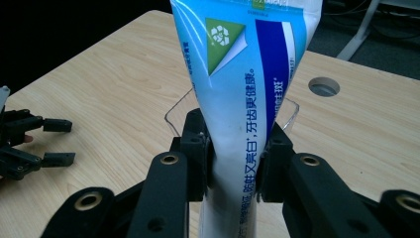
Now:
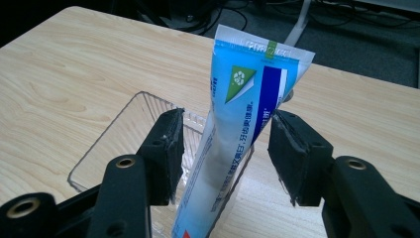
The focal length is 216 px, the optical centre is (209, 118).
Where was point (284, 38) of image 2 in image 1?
[340, 49]
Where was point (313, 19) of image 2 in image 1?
[376, 31]
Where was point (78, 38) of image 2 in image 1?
[157, 34]
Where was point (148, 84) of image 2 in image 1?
hidden
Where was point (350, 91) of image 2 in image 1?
[398, 92]
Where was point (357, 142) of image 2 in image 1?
[398, 136]
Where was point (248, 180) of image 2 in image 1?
hidden
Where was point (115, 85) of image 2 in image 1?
[184, 72]
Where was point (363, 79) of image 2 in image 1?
[415, 83]
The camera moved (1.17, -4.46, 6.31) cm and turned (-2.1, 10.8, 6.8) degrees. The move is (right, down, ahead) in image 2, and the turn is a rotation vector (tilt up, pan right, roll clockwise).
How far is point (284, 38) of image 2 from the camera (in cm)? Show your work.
Match in image 1: (340, 49)
Lens distortion: small
Without the rotation = (340, 49) rotated by (2.1, -10.8, -6.8) degrees = (282, 35)
Disparity in y = 35 - 38 = -3 px, too small to triangulate
Depth by eye: about 142.3 cm
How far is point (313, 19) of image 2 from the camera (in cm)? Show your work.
Match in image 1: (376, 31)
Lens distortion: small
Without the rotation = (376, 31) rotated by (2.1, -10.8, -6.8) degrees = (310, 17)
Disparity in x = 310 - 313 = -3 px, too small to triangulate
Depth by eye: about 153.5 cm
